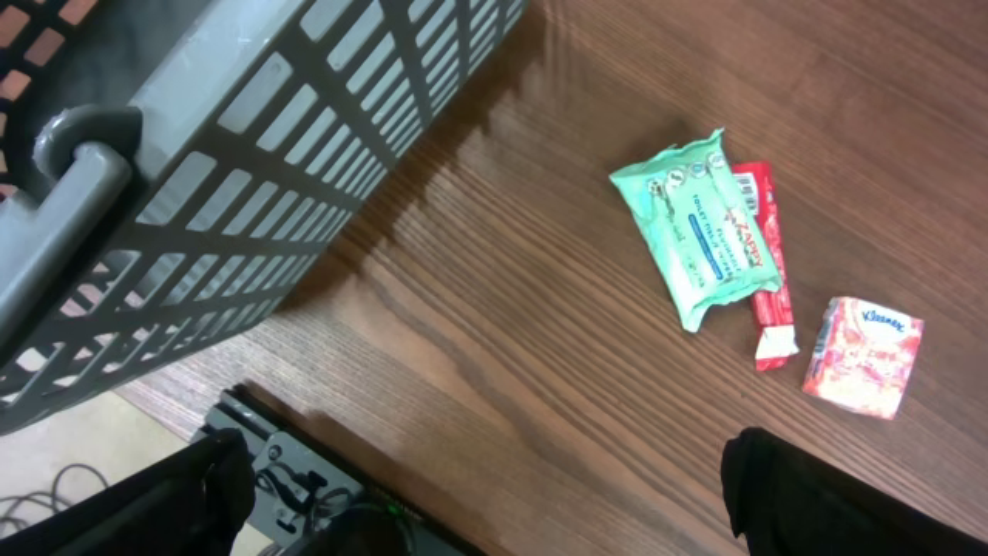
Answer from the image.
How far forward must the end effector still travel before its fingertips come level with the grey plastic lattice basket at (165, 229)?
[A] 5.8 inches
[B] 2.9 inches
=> [B]
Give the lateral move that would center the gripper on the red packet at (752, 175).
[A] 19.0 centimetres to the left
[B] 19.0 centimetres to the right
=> [B]
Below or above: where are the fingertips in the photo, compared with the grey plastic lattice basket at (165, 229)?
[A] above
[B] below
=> [B]
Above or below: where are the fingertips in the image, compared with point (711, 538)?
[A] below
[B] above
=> [B]
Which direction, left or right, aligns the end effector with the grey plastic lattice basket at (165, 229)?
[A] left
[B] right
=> [A]
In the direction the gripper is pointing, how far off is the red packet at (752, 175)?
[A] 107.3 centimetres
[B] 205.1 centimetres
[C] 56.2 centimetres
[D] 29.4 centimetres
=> [D]
